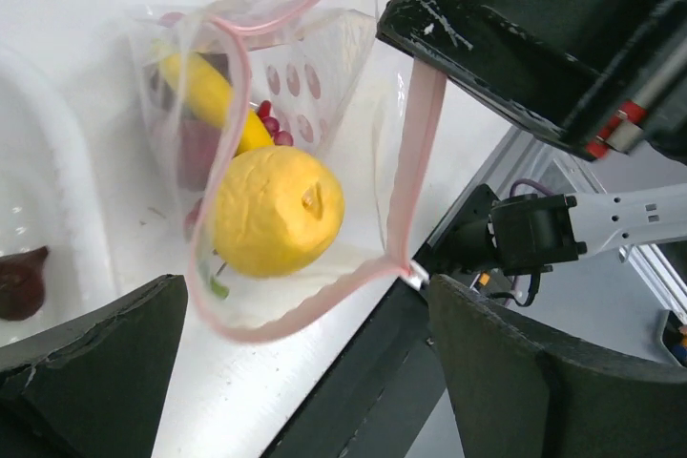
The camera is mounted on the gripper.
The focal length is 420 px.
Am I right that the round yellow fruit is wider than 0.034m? Yes
